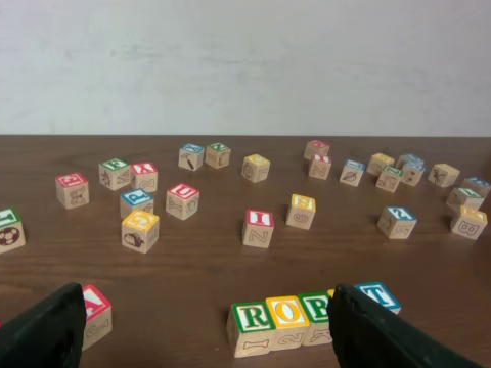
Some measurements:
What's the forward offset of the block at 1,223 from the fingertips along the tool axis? It's 0.199 metres.
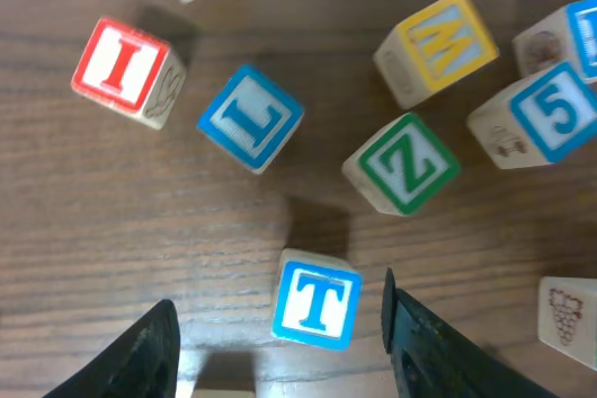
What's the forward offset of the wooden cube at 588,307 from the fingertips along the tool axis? It's 0.040 metres.
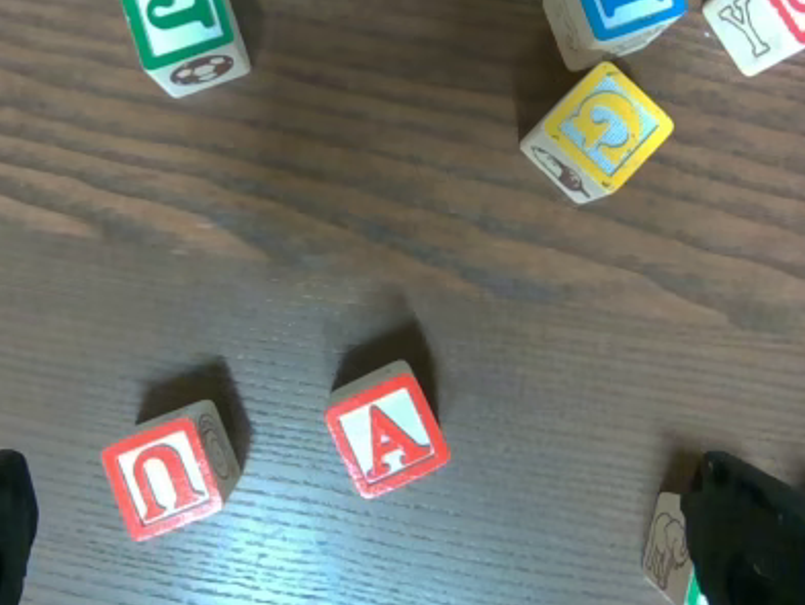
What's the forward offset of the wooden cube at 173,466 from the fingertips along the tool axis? It's 0.081 metres.
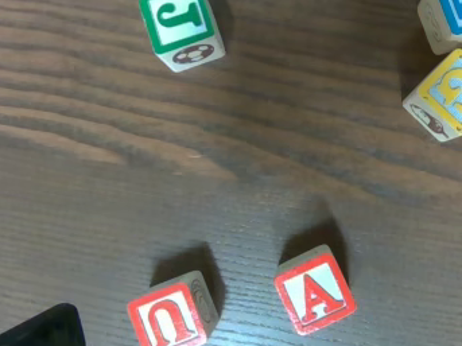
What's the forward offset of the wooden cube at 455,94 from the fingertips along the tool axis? It's 0.126 metres.
